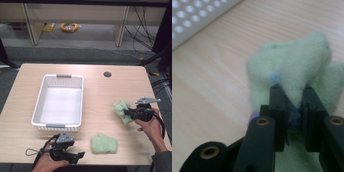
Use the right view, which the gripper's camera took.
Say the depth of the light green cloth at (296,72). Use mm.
Roughly 82mm from the viewpoint.
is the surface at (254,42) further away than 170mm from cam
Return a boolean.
True
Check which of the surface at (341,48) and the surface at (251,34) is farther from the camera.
Looks like the surface at (251,34).
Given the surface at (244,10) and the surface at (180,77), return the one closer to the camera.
The surface at (180,77) is closer.
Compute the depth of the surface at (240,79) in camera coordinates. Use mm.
Close to 201mm.
